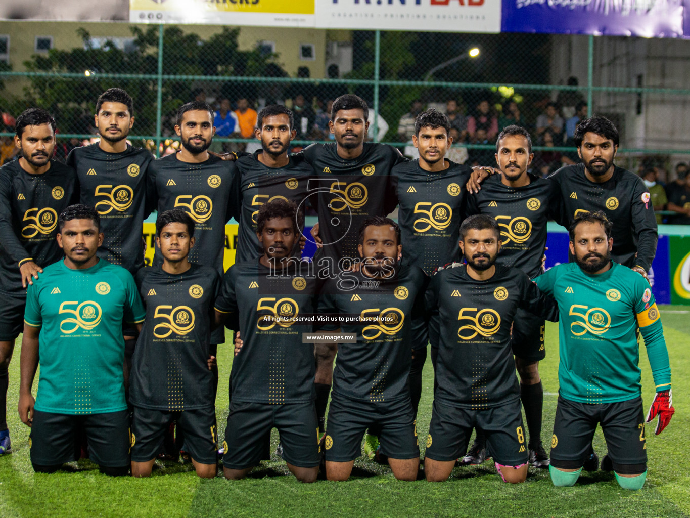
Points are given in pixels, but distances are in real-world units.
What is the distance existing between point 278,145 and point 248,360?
1390 millimetres

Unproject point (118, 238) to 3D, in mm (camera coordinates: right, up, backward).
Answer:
(-1408, 130, -4354)

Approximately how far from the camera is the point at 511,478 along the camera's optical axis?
3851 mm

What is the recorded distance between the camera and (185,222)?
390 cm

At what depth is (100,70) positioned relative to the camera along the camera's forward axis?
39.5 feet

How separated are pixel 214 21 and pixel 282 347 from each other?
7451 mm

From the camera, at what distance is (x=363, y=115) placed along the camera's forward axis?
179 inches

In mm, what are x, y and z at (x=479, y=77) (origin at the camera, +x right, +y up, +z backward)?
(3998, 5408, -21103)

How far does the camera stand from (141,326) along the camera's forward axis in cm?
392

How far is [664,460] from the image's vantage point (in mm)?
4258

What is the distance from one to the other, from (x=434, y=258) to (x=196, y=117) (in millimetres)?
1698

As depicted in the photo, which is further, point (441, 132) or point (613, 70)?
point (613, 70)

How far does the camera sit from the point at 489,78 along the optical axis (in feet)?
70.4

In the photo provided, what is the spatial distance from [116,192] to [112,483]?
1743 millimetres

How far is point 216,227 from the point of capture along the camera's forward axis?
438 centimetres

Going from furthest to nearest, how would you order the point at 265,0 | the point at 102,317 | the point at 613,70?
the point at 613,70, the point at 265,0, the point at 102,317

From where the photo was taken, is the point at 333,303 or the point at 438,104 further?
the point at 438,104

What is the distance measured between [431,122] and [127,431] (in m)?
2.51

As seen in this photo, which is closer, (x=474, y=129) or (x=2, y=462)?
(x=2, y=462)

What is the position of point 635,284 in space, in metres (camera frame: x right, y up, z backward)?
(1.60, -0.14, -3.93)

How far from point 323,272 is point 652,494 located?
6.94 feet

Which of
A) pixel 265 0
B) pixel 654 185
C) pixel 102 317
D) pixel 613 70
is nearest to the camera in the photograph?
pixel 102 317

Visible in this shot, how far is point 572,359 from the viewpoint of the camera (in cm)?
393
